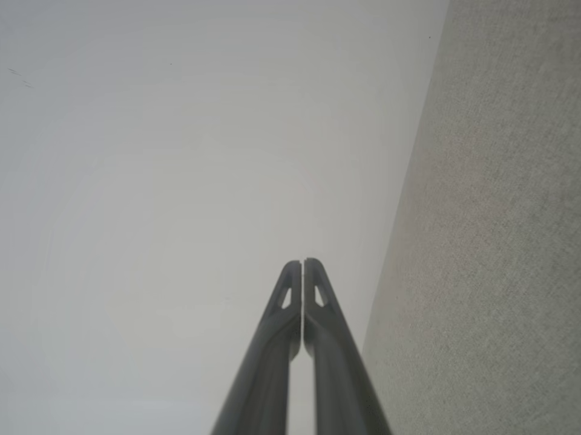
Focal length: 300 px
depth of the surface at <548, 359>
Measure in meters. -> 0.160 meters
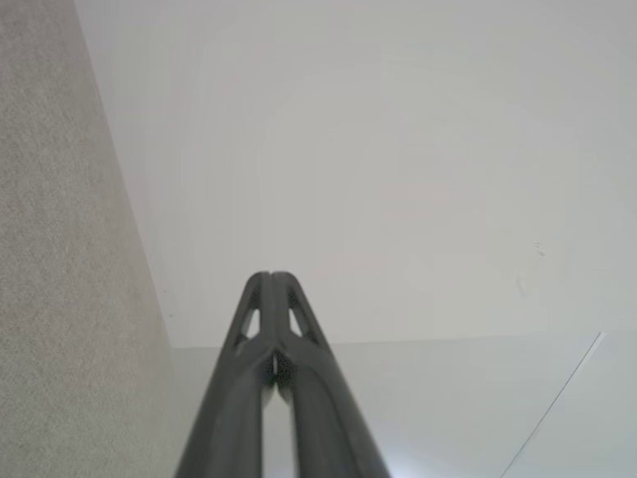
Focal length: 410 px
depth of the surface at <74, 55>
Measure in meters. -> 0.295 meters
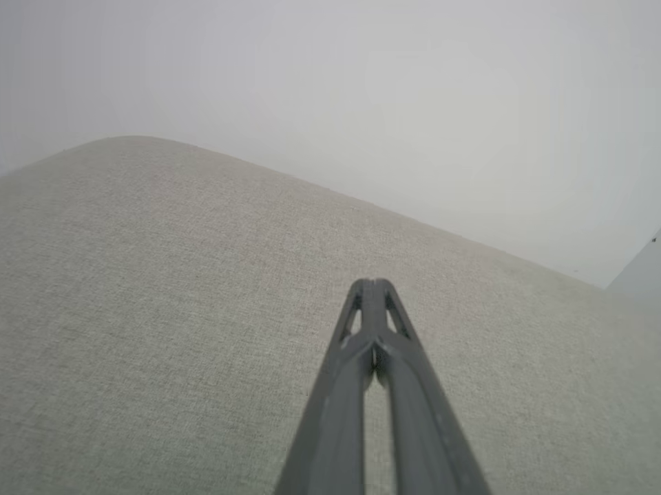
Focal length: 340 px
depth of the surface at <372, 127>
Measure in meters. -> 0.624 meters
